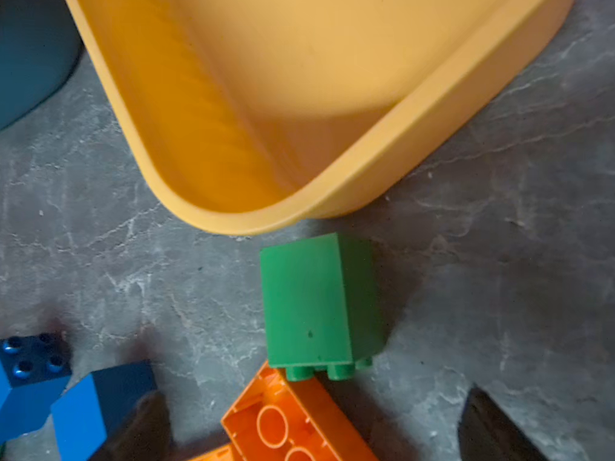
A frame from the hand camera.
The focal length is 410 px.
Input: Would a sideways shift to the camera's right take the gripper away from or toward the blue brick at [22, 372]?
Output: Away from.
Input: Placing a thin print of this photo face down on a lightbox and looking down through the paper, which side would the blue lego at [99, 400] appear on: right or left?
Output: Right.
